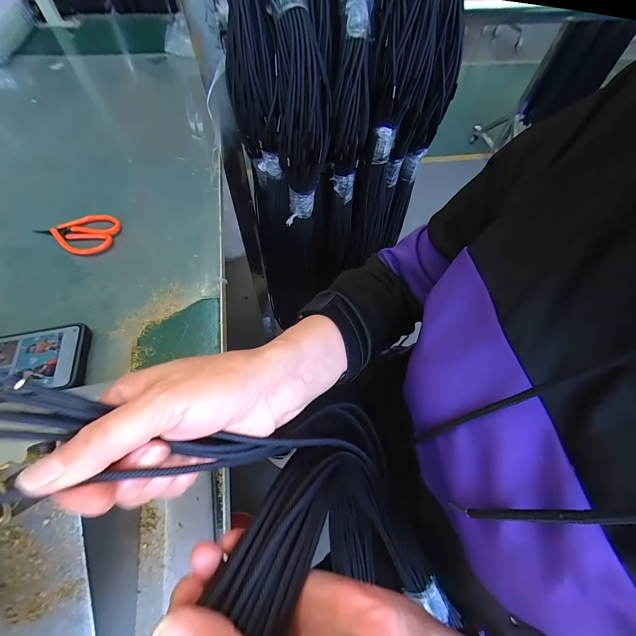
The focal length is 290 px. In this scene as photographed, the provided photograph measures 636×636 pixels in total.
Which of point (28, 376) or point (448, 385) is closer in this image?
point (448, 385)

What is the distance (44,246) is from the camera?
15.63 inches

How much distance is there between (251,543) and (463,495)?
125mm

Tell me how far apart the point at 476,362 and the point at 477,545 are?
0.105 m

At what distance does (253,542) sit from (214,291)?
0.920 ft

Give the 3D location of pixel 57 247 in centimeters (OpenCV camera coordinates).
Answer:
(-35.6, -9.6, 39.4)

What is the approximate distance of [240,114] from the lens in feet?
1.291

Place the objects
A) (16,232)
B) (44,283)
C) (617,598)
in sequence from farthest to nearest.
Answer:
(16,232), (44,283), (617,598)

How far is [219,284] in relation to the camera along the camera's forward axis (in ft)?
1.216

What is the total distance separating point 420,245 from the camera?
27.3 cm

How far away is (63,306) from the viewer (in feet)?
1.137

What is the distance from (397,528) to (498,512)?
0.197 meters

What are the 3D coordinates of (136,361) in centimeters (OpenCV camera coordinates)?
(-19.7, 4.8, 31.4)

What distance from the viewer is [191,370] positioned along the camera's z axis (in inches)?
5.81

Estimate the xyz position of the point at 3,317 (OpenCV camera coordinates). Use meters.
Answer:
(-0.365, -0.001, 0.335)

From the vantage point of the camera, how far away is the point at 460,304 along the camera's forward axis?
18.9 centimetres

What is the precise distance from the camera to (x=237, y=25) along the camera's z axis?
1.050ft

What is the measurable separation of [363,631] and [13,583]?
0.597 feet

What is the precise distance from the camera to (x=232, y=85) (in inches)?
14.93

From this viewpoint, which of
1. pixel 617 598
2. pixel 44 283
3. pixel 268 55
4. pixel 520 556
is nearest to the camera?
pixel 617 598

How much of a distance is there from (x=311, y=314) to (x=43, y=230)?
1.453ft

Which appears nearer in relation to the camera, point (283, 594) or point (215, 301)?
point (283, 594)

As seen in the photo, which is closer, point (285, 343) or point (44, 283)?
point (285, 343)
